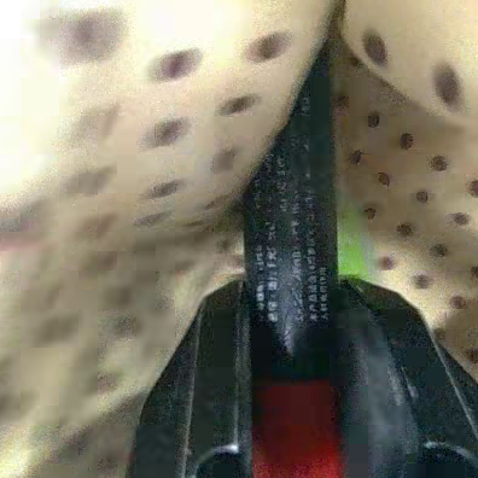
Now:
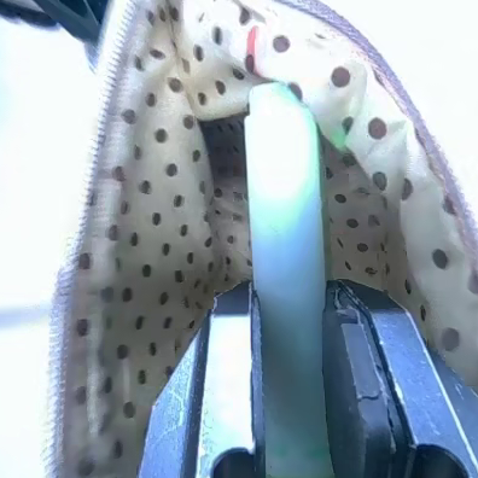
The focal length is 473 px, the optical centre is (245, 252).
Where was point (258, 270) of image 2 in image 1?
moved
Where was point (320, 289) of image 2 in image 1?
moved
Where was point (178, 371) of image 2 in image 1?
on the gripper
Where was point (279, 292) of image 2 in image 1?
moved
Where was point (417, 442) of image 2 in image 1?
on the gripper
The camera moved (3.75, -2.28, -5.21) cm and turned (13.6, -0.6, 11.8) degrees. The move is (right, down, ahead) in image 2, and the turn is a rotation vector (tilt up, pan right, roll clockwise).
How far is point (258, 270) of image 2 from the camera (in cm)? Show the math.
In image 1: it moved, so can't triangulate
Estimated depth ≈ 9.1 cm
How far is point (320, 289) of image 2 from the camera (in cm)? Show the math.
In image 1: it moved, so can't triangulate
Estimated depth ≈ 9.1 cm
